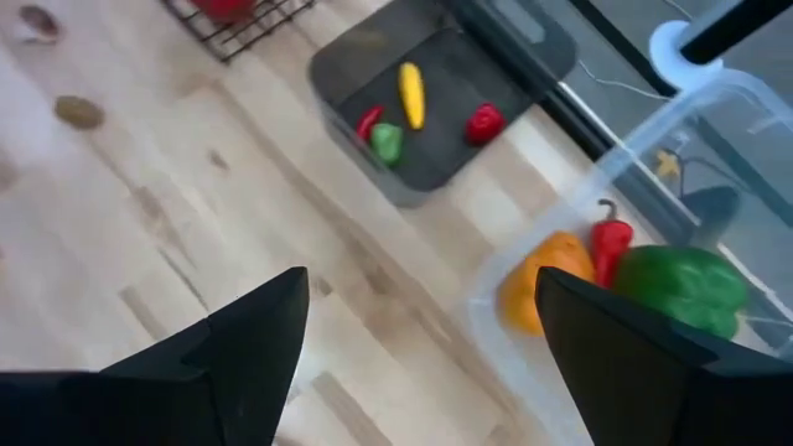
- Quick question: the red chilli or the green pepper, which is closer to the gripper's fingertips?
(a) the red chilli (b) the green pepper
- b
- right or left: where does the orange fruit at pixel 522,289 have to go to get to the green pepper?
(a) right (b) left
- a
